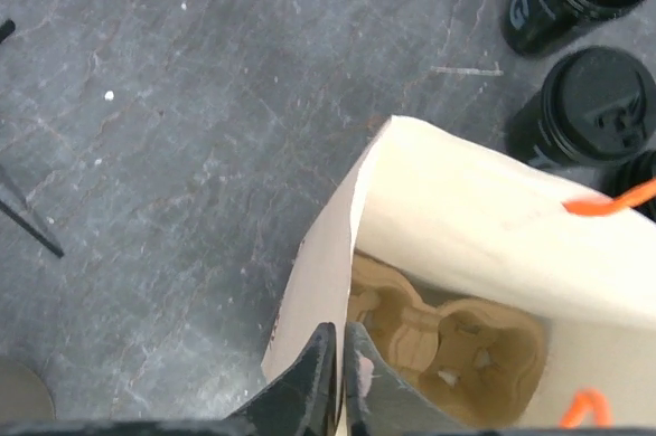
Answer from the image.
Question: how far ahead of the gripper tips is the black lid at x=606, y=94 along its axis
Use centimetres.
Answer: 23.7 cm

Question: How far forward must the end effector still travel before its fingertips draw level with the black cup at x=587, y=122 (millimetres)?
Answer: 217 mm

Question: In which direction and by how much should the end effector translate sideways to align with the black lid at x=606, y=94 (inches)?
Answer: 7.6 in to the right

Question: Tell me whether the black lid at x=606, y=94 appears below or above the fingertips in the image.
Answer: above

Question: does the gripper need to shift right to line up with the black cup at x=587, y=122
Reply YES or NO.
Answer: YES

